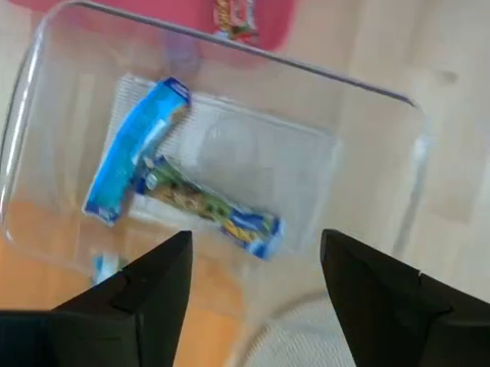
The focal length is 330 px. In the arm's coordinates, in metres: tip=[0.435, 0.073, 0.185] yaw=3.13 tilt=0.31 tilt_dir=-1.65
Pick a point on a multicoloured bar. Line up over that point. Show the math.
Multicoloured bar: pixel (208, 204)
Where the gripper would land: (224, 201)
Gap right in the picture ≈ -0.014 m
Gap up in the picture ≈ -0.002 m
Picture right, in the arm's axes = (cos(yaw), sin(yaw)) = (cos(3.13), sin(3.13)) = (-1.000, 0.012)
Picture up, in the arm's axes = (-sin(yaw), cos(yaw)) = (-0.012, -1.000)
Move = gap right × picture right + gap up × picture up = -0.014 × (-1.000, 0.012) + (-0.002) × (-0.012, -1.000) = (0.014, 0.002) m
New position = tip + move = (0.435, 0.073) + (0.014, 0.002) = (0.449, 0.075) m
Distance to move = √(0.014² + 0.002²) = 0.014 m
Lined up before the move (within 0.02 m)? 0.014 < 0.02, so yes
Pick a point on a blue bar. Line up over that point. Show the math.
Blue bar: pixel (135, 153)
Where the gripper would land: (224, 201)
Gap right in the picture ≈ -0.072 m
Gap up in the picture ≈ 0.040 m
Picture right, in the arm's axes = (cos(yaw), sin(yaw)) = (cos(3.13), sin(3.13)) = (-1.000, 0.012)
Picture up, in the arm's axes = (-sin(yaw), cos(yaw)) = (-0.012, -1.000)
Move = gap right × picture right + gap up × picture up = -0.072 × (-1.000, 0.012) + 0.040 × (-0.012, -1.000) = (0.072, -0.041) m
New position = tip + move = (0.435, 0.073) + (0.072, -0.041) = (0.507, 0.032) m
Distance to move = √(0.072² + (-0.041)²) = 0.083 m
Lined up before the move (within 0.02 m)? 0.083 ≥ 0.02, so no
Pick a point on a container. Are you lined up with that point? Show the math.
Container: pixel (377, 94)
Where the gripper would land: (224, 201)
Gap right in the picture ≈ 0.139 m
Gap up in the picture ≈ 0.096 m
Picture right, in the arm's axes = (cos(yaw), sin(yaw)) = (cos(3.13), sin(3.13)) = (-1.000, 0.012)
Picture up, in the arm's axes = (-sin(yaw), cos(yaw)) = (-0.012, -1.000)
Move = gap right × picture right + gap up × picture up = 0.139 × (-1.000, 0.012) + 0.096 × (-0.012, -1.000) = (-0.140, -0.094) m
New position = tip + move = (0.435, 0.073) + (-0.140, -0.094) = (0.295, -0.021) m
Distance to move = √((-0.140)² + (-0.094)²) = 0.169 m
Lined up (within 0.02 m)? 0.169 ≥ 0.02, so no
